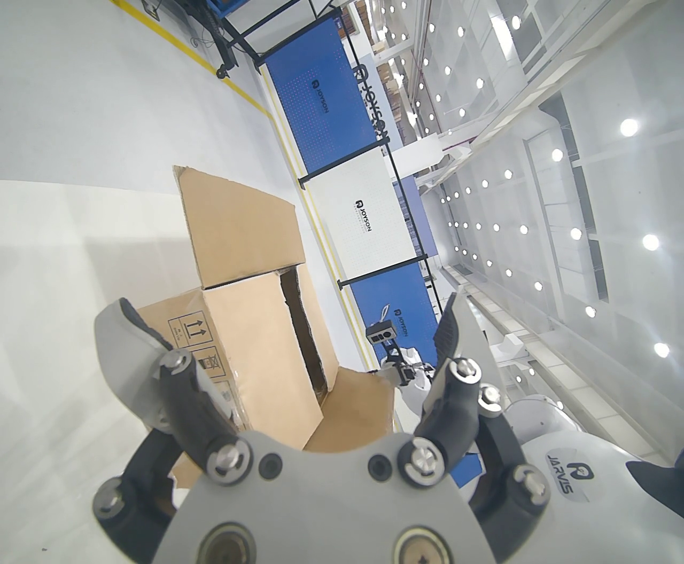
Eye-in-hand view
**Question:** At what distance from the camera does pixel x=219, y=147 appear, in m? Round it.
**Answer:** 1.76 m

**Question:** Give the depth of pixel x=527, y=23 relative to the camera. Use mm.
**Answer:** 3357 mm

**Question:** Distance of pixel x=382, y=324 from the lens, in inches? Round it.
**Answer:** 23 in

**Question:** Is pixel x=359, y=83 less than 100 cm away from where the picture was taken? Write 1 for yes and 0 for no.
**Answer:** 0

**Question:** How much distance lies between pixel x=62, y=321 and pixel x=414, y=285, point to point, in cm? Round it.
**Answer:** 318 cm

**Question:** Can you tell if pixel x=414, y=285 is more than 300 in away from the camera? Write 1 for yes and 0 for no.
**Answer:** 0

